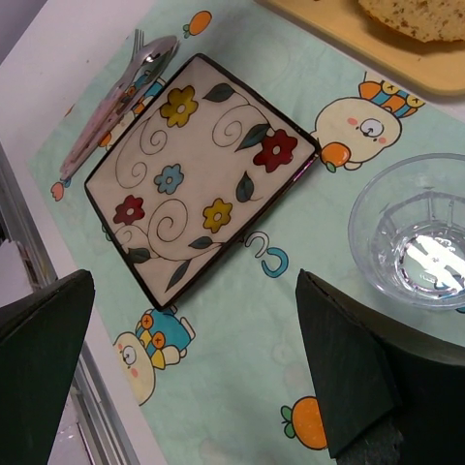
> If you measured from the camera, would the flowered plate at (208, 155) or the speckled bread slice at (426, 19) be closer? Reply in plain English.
I'd say the speckled bread slice.
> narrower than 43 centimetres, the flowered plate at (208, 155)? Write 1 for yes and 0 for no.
1
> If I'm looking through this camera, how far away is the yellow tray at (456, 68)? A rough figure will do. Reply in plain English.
I'd say 29 centimetres.
